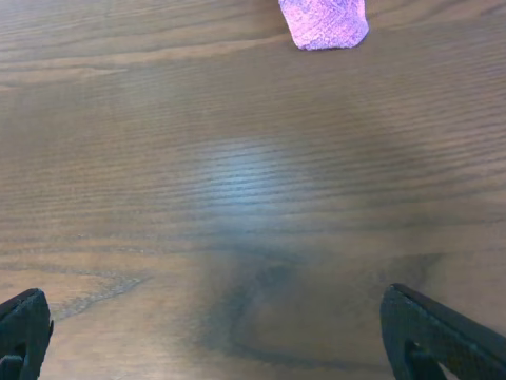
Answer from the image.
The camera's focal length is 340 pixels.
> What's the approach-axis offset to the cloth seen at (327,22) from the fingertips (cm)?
I'd say 20.7 cm.
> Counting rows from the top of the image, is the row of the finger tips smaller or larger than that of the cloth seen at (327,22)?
The row number is larger for the finger tips.
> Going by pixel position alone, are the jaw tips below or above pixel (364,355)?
In the frame, the jaw tips are above pixel (364,355).
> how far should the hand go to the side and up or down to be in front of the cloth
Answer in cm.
Shift it 8.7 cm right and 7.8 cm up.
